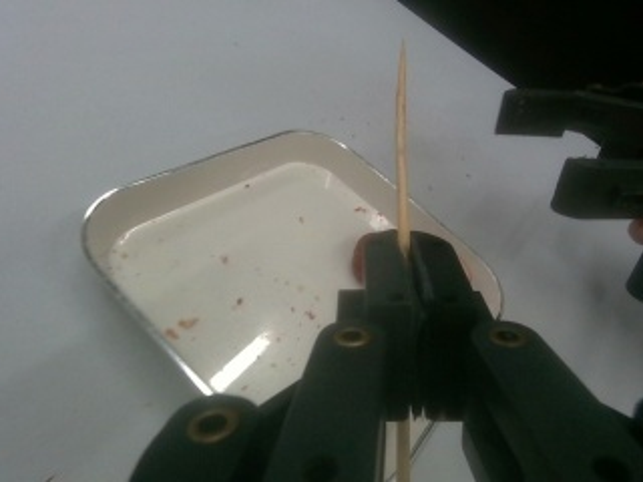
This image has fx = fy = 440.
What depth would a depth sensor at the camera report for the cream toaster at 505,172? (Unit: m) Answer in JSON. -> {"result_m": null}
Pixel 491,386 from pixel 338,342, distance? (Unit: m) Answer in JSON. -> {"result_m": 0.023}
